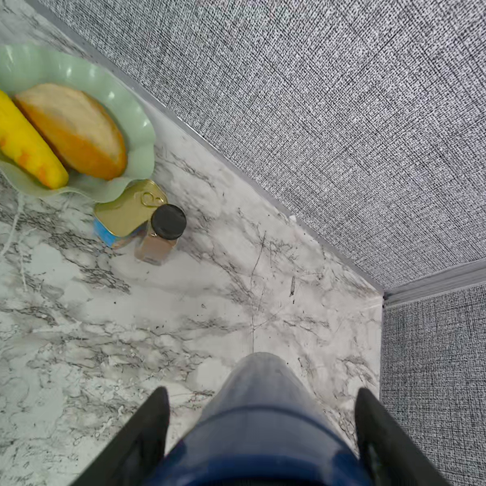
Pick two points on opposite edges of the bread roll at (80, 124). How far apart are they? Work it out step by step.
True span ≈ 8.5 cm
Edge pixels: (52, 148), (102, 106)
Span in pixels = √((102 − 52)² + (148 − 106)²) = 65 px
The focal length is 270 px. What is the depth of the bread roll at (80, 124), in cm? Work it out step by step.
Depth = focal length × true span / span in pixels = 270 × 8.5 / 65 = 35.3 cm
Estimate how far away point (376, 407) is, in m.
0.081
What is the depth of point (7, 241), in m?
0.325
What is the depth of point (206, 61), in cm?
48.8
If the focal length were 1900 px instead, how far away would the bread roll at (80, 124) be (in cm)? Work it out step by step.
Depth = focal length × true span / span in pixels = 1900 × 8.5 / 65 = 248.5 cm
